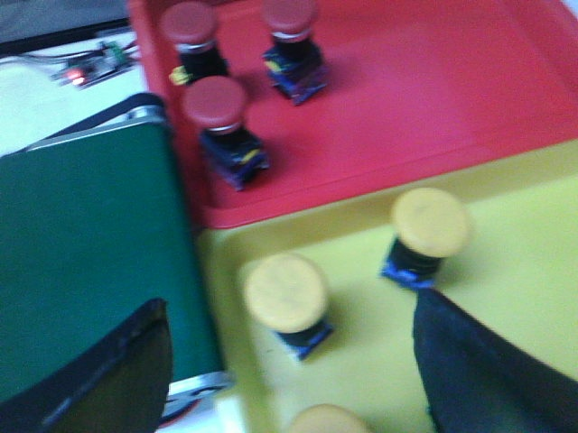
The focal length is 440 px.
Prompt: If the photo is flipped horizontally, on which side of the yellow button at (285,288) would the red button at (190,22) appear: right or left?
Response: Right.

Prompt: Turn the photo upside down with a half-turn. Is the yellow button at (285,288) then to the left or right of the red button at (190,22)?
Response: Left.

